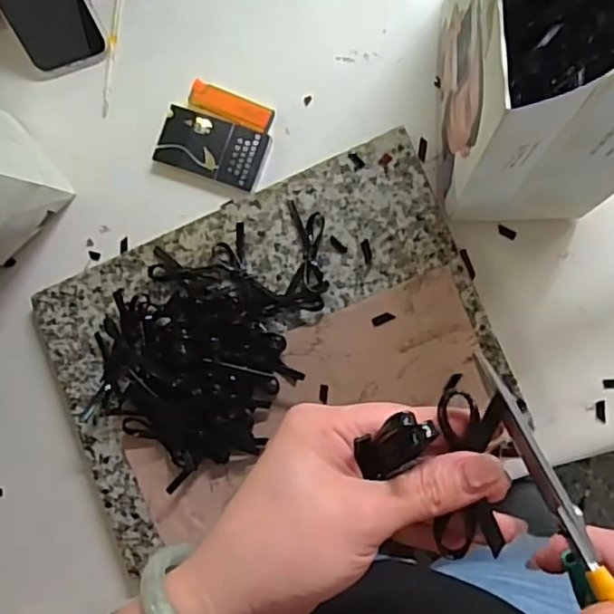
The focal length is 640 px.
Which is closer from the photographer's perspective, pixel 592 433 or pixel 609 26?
pixel 609 26

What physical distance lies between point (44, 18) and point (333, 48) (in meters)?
0.38

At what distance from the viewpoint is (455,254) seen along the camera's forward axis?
21.22 inches

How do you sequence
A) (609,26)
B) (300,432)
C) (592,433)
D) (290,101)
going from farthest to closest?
1. (290,101)
2. (592,433)
3. (609,26)
4. (300,432)

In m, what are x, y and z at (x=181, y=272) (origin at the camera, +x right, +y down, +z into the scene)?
(-0.109, -0.030, 0.554)

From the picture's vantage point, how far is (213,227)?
57.3cm

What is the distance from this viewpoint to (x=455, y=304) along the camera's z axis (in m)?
0.53

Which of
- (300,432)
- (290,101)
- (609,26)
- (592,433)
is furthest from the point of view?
(290,101)

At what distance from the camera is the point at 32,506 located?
63.3 cm

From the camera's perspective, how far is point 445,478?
0.841ft

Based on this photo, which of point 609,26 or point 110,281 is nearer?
point 609,26

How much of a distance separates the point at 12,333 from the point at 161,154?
9.00 inches

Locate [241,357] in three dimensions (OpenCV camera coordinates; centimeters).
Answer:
(-5.4, 4.1, 52.5)

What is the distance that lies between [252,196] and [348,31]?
176 millimetres

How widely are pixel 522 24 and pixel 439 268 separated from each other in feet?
0.63

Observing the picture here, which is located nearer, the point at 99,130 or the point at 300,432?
the point at 300,432

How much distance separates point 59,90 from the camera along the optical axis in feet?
2.00

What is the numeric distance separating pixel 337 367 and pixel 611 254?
0.25 metres

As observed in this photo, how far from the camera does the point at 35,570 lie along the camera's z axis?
629 millimetres

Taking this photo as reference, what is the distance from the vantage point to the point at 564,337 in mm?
541

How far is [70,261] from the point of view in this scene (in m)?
0.61

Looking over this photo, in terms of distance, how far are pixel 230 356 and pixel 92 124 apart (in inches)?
10.65

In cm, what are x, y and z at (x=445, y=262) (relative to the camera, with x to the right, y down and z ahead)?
(11.6, -3.8, 53.7)
